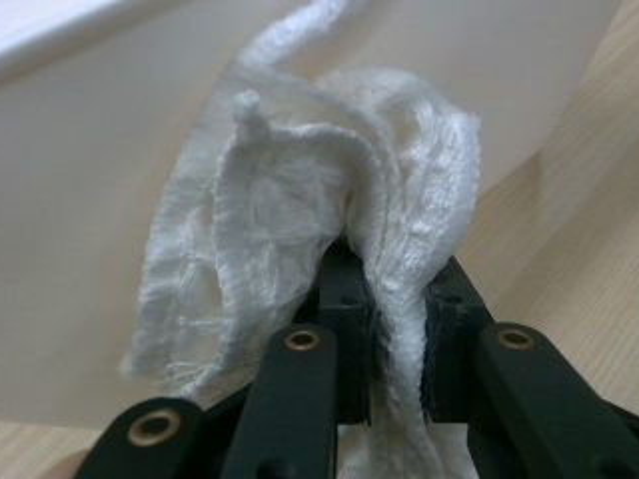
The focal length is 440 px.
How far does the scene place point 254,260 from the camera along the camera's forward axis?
0.088m

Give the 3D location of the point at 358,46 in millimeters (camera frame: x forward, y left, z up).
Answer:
(86, -8, 38)

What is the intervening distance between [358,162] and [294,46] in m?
0.025

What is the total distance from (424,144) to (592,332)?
0.426ft

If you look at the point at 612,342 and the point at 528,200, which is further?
the point at 528,200

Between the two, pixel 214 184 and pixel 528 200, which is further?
pixel 528 200

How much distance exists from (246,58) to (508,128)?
0.428ft

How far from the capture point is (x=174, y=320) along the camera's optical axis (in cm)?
9.4

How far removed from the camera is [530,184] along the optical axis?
0.200m

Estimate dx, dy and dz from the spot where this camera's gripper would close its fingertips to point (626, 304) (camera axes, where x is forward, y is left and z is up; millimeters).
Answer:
(53, -106, -19)

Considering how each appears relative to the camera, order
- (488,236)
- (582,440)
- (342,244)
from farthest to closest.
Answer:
(488,236) → (342,244) → (582,440)

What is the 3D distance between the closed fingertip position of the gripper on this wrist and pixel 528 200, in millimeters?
119

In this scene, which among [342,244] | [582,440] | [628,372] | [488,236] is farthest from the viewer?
[488,236]

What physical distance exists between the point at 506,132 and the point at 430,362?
0.424 feet

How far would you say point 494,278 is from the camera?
181mm

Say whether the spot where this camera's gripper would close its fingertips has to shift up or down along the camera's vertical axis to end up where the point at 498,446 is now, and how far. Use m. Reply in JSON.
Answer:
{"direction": "down", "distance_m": 0.023}

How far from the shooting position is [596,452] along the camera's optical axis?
4.6 centimetres

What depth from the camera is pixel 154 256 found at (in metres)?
0.090

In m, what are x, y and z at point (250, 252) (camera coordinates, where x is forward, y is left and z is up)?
(0.088, 0.014, -0.003)

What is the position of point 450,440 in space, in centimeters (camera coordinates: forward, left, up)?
(8.3, -2.6, -3.9)

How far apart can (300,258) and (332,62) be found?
0.040m

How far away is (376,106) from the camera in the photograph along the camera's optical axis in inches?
3.43

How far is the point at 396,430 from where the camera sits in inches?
3.38

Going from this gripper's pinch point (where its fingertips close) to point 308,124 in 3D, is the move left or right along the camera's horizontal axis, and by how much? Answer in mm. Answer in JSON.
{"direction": "left", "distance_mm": 19}

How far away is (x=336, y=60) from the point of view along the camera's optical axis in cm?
8.6

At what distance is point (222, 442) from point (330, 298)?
2.9 cm

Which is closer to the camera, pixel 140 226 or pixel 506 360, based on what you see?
pixel 506 360
